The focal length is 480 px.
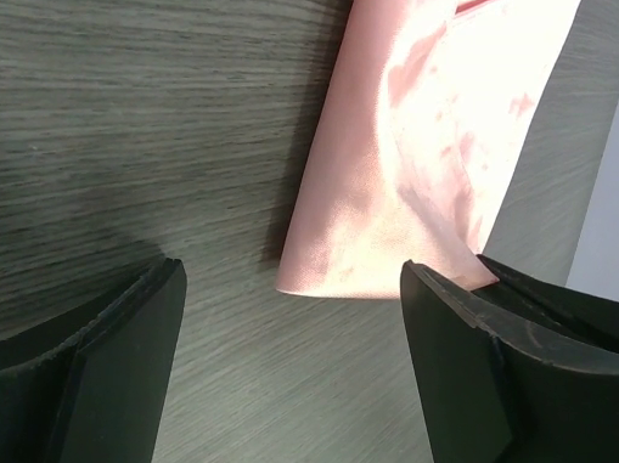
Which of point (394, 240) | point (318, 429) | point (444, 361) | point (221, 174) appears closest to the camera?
point (444, 361)

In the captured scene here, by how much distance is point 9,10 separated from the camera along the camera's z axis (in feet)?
0.326

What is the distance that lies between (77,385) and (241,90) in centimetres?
10.5

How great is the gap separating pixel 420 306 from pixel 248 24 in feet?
0.329

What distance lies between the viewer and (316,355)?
0.237m

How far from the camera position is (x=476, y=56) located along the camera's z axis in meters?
0.250

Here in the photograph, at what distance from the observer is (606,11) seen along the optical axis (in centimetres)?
46.0

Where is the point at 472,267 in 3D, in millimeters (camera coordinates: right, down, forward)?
(83, 18, 245)

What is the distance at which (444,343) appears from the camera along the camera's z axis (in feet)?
0.352

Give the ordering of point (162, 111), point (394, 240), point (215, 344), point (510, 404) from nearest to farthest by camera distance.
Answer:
1. point (510, 404)
2. point (162, 111)
3. point (215, 344)
4. point (394, 240)

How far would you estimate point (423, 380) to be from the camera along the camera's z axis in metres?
0.125

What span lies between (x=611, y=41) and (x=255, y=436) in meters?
0.546

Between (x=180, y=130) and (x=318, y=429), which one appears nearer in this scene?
(x=180, y=130)

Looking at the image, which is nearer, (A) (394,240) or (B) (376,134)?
(B) (376,134)

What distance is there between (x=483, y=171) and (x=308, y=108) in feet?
0.508

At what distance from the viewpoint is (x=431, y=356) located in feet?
0.385

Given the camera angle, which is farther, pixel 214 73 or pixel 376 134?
pixel 376 134

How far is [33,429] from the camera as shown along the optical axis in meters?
0.065

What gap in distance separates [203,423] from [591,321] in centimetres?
16.9

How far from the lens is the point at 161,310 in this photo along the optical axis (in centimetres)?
12.6

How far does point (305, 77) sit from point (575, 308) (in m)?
0.159

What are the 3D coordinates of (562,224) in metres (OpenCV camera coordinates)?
(0.302, -0.009, 0.572)

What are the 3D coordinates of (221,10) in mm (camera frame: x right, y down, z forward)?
(-26, -66, 139)
